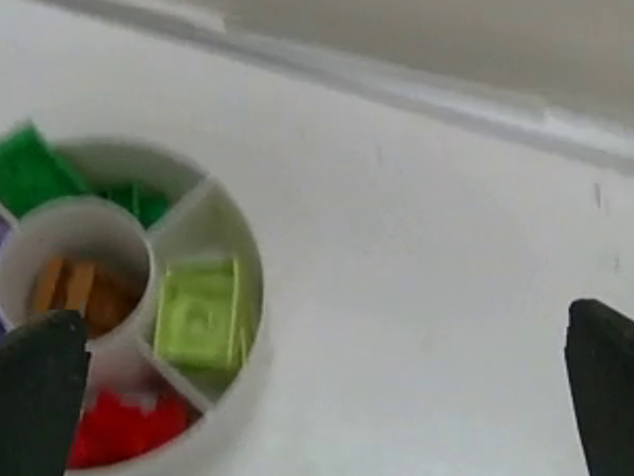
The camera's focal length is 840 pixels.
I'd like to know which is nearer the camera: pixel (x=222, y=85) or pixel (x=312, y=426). pixel (x=312, y=426)
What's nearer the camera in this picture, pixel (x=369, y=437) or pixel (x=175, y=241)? pixel (x=175, y=241)
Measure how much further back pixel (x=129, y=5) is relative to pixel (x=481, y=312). 0.073m
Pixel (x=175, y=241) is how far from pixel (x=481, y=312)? 0.183m
